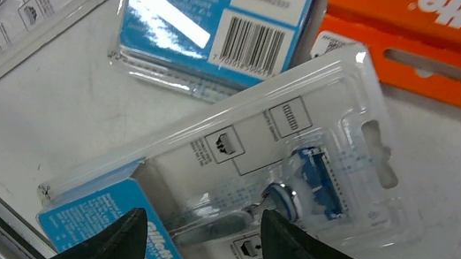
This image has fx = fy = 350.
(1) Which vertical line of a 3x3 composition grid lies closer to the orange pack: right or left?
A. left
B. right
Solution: B. right
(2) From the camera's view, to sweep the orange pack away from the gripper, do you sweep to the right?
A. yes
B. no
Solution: A. yes
